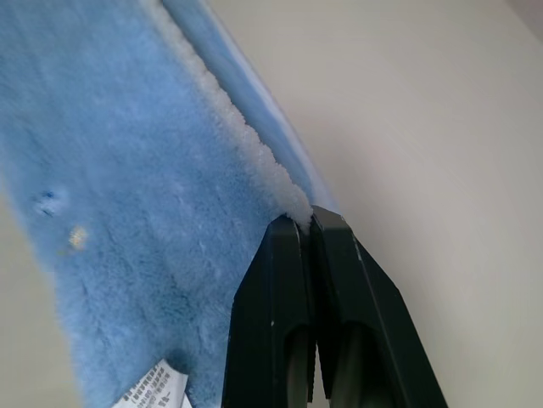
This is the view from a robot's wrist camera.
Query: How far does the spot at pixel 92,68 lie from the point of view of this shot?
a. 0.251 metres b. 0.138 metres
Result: b
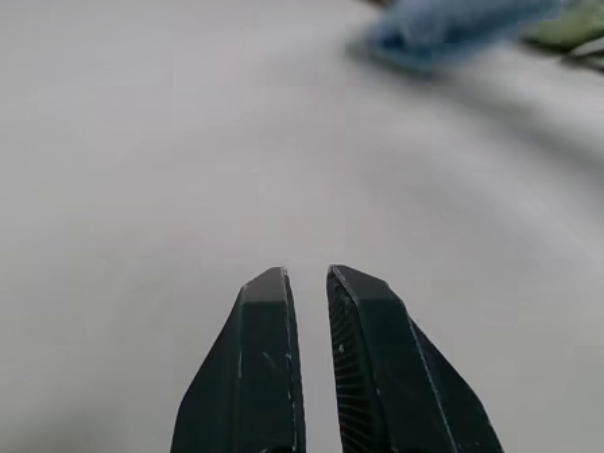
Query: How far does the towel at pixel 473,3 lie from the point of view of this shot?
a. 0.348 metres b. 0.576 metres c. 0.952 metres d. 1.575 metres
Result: a
